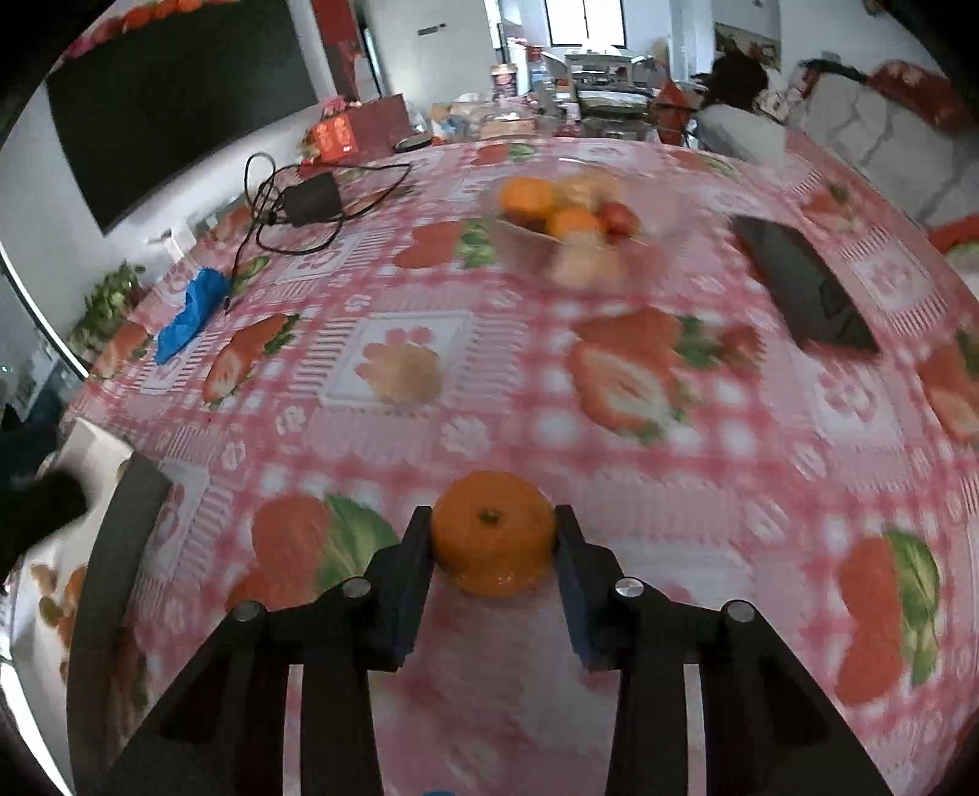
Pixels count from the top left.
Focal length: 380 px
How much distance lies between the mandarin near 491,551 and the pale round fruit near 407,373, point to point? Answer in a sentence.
The distance of the mandarin near 491,551 from the pale round fruit near 407,373 is about 11.5 centimeters.

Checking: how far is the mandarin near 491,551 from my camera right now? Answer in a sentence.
The camera's distance to the mandarin near 491,551 comes out to 9.3 centimeters.

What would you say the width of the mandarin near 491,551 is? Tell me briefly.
In reality, the mandarin near 491,551 is 3.4 centimeters wide.

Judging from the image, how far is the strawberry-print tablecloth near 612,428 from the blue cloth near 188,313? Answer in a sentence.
A string stretched from the strawberry-print tablecloth near 612,428 to the blue cloth near 188,313 would measure 37.8 centimeters.

